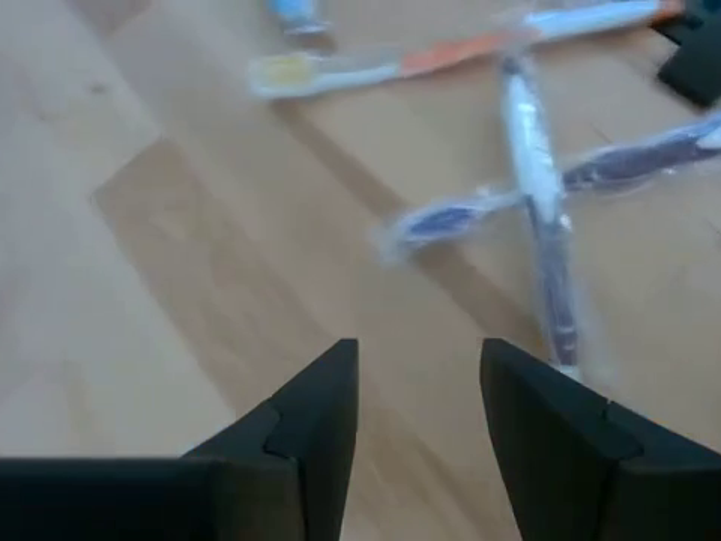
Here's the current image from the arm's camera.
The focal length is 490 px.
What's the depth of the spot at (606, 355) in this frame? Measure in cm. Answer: 16.4
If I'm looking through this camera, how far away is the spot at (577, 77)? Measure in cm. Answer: 19.8
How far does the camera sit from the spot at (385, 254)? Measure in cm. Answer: 19.2
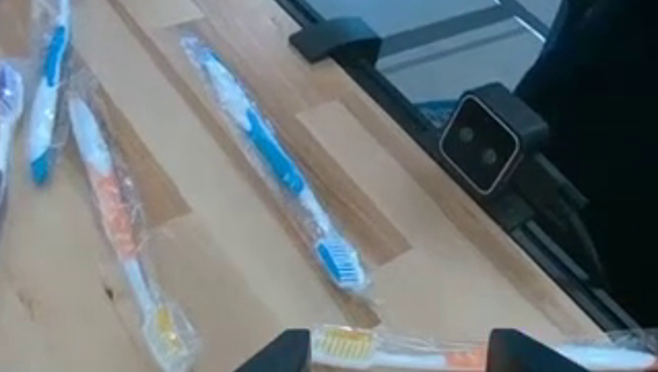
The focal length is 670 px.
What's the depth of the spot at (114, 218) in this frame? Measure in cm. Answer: 32.1
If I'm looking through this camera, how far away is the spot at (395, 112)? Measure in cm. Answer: 42.0
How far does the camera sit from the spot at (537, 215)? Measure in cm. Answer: 36.9
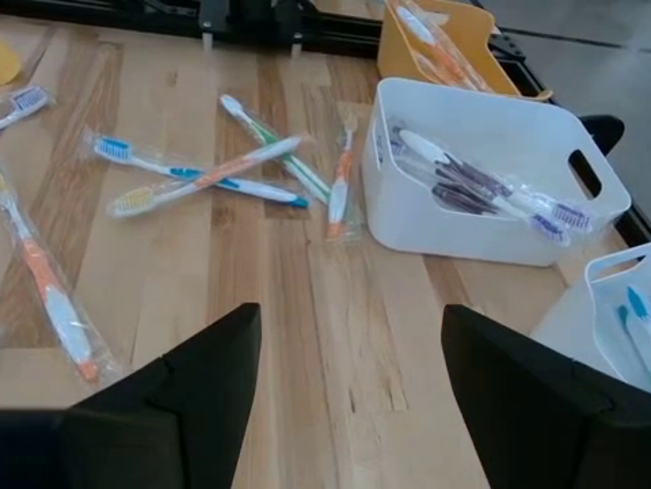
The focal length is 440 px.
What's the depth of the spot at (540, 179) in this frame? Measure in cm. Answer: 44.3
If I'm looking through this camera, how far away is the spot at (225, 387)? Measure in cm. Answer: 7.6
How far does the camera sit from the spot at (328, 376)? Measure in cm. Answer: 28.9
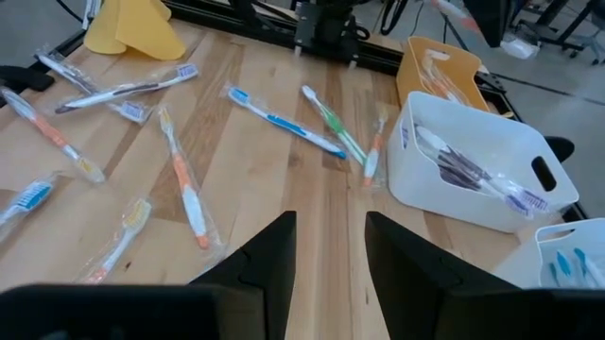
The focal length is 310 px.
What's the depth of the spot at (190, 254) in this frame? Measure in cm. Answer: 27.7
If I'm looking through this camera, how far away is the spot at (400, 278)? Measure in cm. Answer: 7.6
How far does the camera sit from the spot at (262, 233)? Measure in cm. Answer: 8.5
